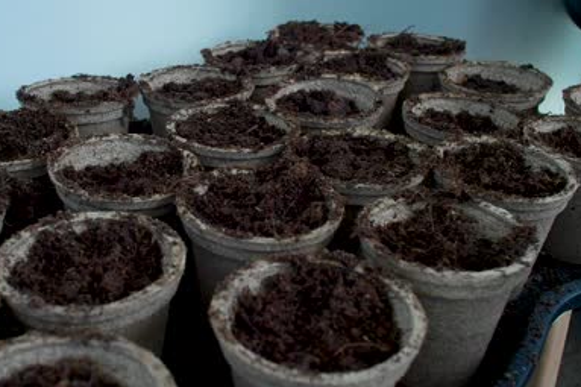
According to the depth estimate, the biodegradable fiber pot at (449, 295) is 40.5 cm from the camera.
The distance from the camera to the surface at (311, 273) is 40.4 cm.
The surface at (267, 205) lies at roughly 44.8 cm from the camera.
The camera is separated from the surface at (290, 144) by 50.8 cm.
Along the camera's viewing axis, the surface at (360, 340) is 37.5 cm out.
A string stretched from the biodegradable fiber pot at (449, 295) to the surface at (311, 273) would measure 5.9 cm.
